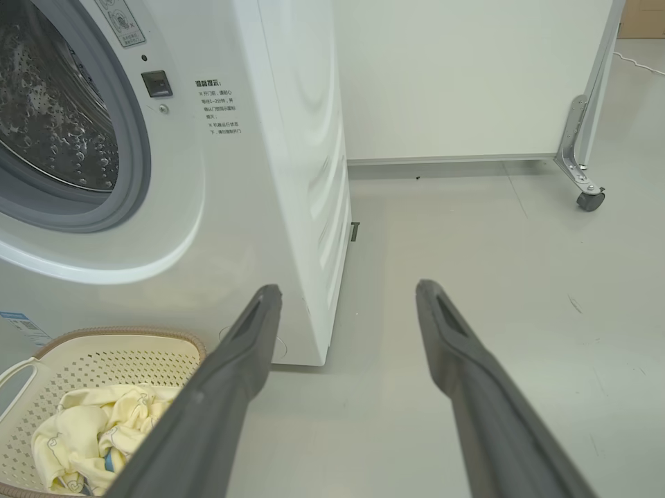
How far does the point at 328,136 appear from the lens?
568mm

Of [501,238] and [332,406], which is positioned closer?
[332,406]

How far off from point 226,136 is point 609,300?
0.729 metres

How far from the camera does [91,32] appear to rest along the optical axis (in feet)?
0.946

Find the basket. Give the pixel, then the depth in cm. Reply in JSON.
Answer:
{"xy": [87, 366], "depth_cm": 56.4}

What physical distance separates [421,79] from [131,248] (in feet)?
2.457

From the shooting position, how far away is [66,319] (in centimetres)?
58.5

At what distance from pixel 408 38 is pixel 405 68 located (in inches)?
2.56

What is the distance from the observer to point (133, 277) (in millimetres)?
486

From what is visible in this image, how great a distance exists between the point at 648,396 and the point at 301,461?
0.530 metres

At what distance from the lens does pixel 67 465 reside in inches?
16.44

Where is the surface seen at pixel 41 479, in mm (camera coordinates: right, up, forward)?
(-345, -274, 406)

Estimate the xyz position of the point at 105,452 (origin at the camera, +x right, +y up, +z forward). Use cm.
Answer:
(-28.4, -25.6, 43.6)

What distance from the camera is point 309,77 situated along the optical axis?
0.442 metres

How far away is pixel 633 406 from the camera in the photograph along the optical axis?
481 millimetres

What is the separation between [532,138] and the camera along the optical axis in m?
0.913

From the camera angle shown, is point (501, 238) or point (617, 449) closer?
point (617, 449)

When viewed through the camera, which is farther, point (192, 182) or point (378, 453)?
point (378, 453)
